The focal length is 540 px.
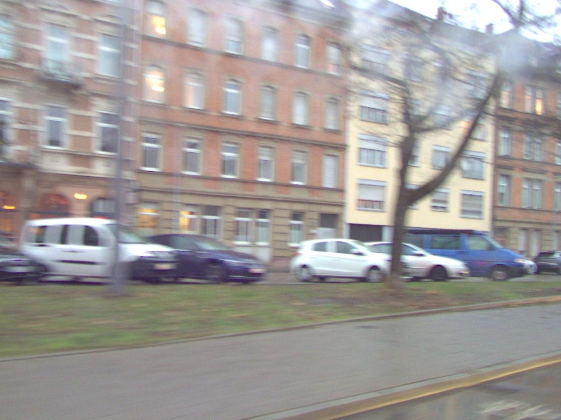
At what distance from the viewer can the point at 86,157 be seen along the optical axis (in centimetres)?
2548

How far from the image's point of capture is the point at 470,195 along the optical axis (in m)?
41.4

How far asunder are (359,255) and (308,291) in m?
5.29

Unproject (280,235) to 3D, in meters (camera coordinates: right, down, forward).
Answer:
(-0.04, 1.41, 31.84)

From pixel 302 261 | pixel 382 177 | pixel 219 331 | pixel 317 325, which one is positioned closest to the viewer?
pixel 219 331

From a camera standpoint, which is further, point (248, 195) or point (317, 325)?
point (248, 195)

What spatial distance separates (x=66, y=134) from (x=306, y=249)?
13318mm

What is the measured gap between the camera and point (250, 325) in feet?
29.0

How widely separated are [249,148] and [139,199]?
7753 mm

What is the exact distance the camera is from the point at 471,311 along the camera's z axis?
41.4 ft

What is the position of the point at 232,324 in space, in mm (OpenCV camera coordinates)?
(-773, 1778, 8676)

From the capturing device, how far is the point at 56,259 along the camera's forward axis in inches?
548

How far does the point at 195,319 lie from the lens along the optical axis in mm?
9031

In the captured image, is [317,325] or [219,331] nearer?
[219,331]

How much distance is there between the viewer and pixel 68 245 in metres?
13.7

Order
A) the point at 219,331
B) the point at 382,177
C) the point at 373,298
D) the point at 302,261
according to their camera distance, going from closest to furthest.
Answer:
the point at 219,331, the point at 373,298, the point at 302,261, the point at 382,177

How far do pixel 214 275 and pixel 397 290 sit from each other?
4638 millimetres

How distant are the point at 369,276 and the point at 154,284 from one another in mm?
8095

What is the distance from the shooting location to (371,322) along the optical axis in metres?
10.2

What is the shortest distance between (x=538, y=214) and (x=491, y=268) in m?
26.6

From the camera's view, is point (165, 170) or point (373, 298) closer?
point (373, 298)

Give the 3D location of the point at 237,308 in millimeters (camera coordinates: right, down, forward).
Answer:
(-818, 1799, 10235)

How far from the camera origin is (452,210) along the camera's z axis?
132 feet
